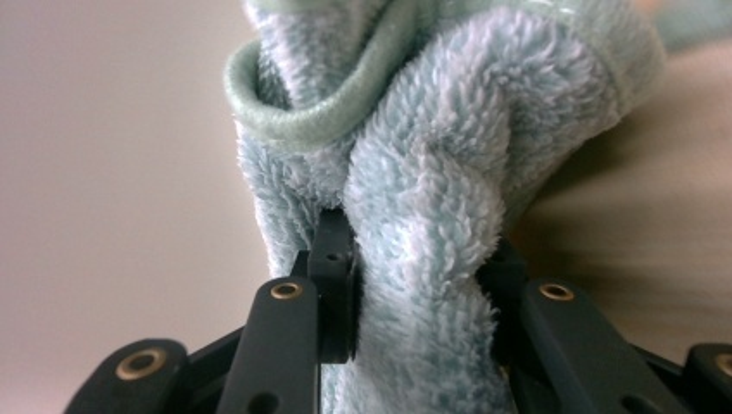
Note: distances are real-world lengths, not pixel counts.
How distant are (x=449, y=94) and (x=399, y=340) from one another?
0.151ft

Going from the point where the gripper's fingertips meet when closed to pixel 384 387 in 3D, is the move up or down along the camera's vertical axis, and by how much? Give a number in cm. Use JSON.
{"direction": "down", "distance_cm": 2.9}

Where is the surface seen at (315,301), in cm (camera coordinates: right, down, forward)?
(-0.9, 1.7, 6.7)

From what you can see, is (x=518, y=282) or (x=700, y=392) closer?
(x=700, y=392)

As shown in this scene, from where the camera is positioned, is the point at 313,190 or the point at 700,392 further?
the point at 313,190

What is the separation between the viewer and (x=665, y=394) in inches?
1.90

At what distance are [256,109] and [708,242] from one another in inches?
4.04

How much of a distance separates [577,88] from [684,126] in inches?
1.98

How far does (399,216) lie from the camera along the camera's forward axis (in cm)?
7.0

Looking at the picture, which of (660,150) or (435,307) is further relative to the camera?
(660,150)

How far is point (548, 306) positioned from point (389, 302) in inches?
1.12

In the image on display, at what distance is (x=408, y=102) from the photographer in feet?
0.226

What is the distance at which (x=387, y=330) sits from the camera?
7.2 centimetres

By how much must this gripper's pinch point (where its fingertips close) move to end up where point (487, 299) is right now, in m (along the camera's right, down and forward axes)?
(0.016, 0.012, -0.036)

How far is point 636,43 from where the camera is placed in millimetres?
64

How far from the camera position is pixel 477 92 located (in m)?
0.065

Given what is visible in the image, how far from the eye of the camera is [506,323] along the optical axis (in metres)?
0.076

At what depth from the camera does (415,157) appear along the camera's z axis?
0.224 feet

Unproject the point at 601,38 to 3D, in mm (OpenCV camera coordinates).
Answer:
(39, -28, 62)

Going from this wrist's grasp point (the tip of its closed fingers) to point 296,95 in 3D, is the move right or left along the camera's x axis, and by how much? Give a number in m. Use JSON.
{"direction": "left", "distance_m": 0.023}

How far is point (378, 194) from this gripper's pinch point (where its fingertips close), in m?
0.042

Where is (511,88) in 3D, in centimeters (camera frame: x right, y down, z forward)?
(2.6, -2.1, 6.6)

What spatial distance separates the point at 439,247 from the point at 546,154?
0.031m

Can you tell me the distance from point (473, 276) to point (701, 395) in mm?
36

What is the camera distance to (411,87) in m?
0.069
